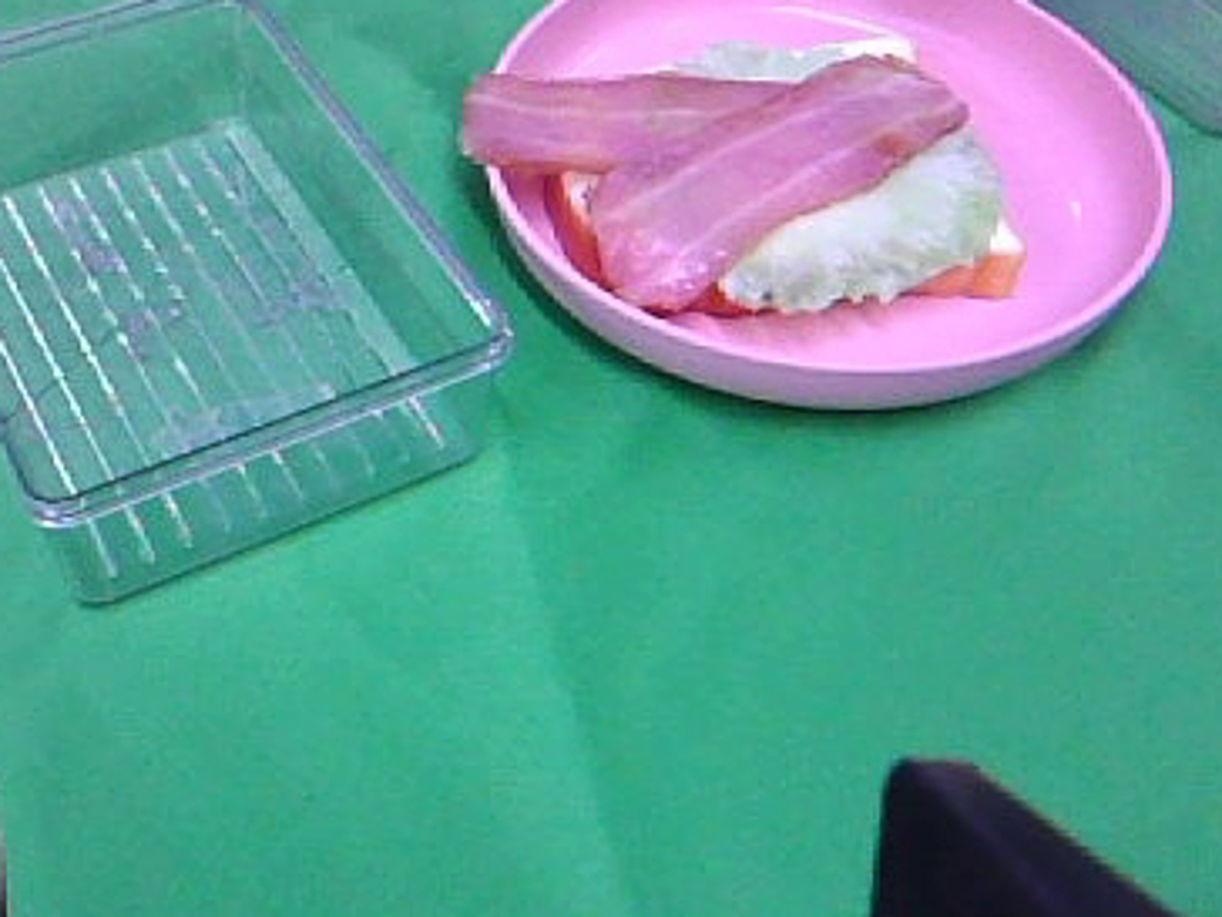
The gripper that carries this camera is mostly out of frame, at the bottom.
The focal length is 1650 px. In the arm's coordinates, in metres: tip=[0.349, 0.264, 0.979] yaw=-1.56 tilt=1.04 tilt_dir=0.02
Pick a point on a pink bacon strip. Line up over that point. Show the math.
Pink bacon strip: at (679, 220)
Going straight down, the gripper lands: below the image
Error right in the image ≈ 0.077 m
Error up in the image ≈ 0.309 m
Image right, in the arm's axes = (cos(yaw), sin(yaw)) = (cos(-1.56), sin(-1.56)) = (0.011, -1.000)
Image up, in the arm's axes = (-sin(yaw), cos(yaw)) = (1.000, 0.011)
Move = error right × image right + error up × image up = 0.077 × (0.011, -1.000) + 0.309 × (1.000, 0.011) = (0.310, -0.074) m
Target = tip + move = (0.349, 0.264) + (0.310, -0.074) = (0.659, 0.190) m
Length of the move = √(0.310² + (-0.074)²) = 0.319 m
Lined up already (within 0.02 m)? 0.319 ≥ 0.02, so no
